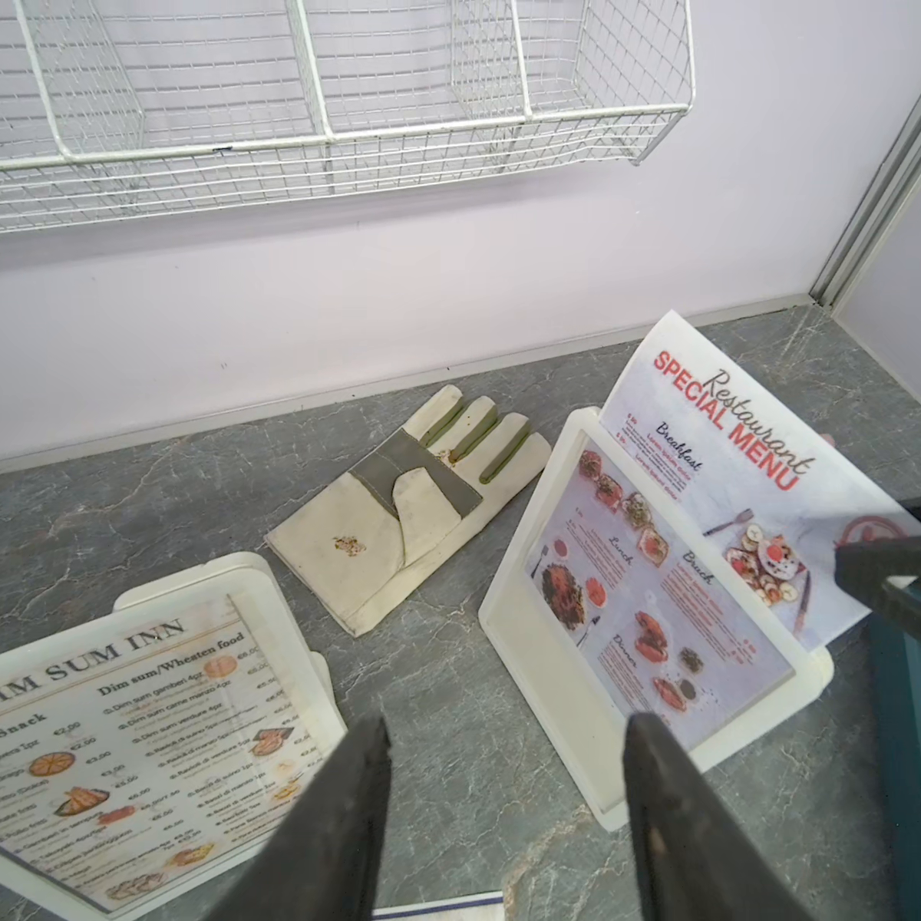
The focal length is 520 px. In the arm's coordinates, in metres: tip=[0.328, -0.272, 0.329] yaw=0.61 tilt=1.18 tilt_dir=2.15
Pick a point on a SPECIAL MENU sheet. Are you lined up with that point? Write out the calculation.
SPECIAL MENU sheet: at (733, 447)
Going straight down, the gripper lands at: (466, 875)
Gap right in the picture ≈ 0.097 m
Gap up in the picture ≈ 0.111 m
Picture right, in the arm's axes = (cos(yaw), sin(yaw)) = (cos(0.61), sin(0.61)) = (0.820, 0.573)
Picture up, in the arm's axes = (-sin(yaw), cos(yaw)) = (-0.573, 0.820)
Move = gap right × picture right + gap up × picture up = 0.097 × (0.820, 0.573) + 0.111 × (-0.573, 0.820) = (0.016, 0.147) m
Target = tip + move = (0.328, -0.272) + (0.016, 0.147) = (0.344, -0.125) m
Distance to move = √(0.016² + 0.147²) = 0.148 m
Lined up (within 0.02 m)? 0.148 ≥ 0.02, so no
